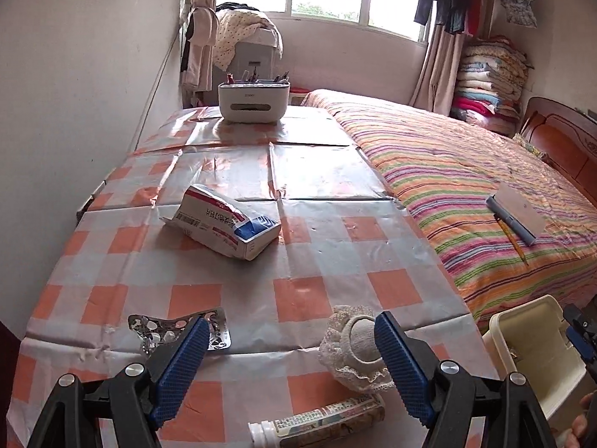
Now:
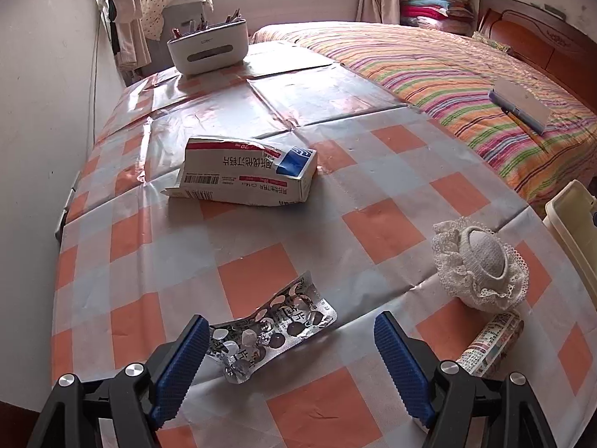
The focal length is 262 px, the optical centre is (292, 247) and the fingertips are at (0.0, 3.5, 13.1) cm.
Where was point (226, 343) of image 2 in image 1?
[154, 334]
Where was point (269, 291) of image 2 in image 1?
[197, 313]
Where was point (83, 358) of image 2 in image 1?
[61, 307]
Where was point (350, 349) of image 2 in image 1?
[229, 372]
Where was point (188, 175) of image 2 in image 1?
[180, 213]
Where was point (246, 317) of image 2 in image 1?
[169, 320]
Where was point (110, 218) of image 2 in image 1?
[119, 222]
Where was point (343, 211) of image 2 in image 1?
[276, 276]
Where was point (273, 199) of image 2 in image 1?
[228, 251]
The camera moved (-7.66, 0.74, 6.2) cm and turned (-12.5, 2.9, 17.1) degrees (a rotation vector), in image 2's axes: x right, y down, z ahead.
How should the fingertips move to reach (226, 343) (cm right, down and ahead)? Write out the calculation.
Match in image 1: (154, 334)
Lens distortion: too large to triangulate
Estimated depth: about 16.5 cm
Right of the camera: about -4.4 cm
Down from the camera: about 6.5 cm
Offset = (right, down, depth) - fingertips = (-4.4, 6.5, 16.5) - (0.0, 3.5, 13.1) = (-4.4, 3.0, 3.4) cm
If I closed now, would that point be between the fingertips? no
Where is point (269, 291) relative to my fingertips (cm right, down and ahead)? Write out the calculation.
Match in image 1: (197, 313)
Lens distortion: too large to triangulate
Estimated depth: about 19.3 cm
Right of the camera = (x - centre x) * depth / focal length = (269 - 292) * 19.3 / 262 = -1.7 cm
Down from the camera = (y - centre y) * depth / focal length = (291 - 247) * 19.3 / 262 = 3.2 cm
Offset = (right, down, depth) - fingertips = (-1.7, 3.2, 19.3) - (0.0, 3.5, 13.1) = (-1.7, -0.3, 6.2) cm
If I closed now, would that point be between the fingertips? no
